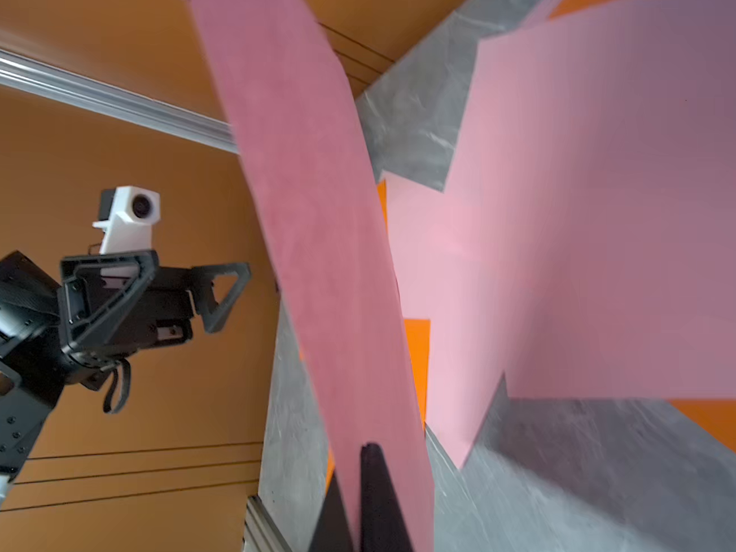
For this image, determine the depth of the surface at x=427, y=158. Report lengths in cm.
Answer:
Around 46.3 cm
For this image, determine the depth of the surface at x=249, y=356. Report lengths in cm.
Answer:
Around 86.5 cm
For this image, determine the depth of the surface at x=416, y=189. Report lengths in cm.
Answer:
Around 47.5 cm
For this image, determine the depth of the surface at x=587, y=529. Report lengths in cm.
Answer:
Around 26.7 cm
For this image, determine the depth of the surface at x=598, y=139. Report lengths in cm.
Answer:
Around 28.7 cm
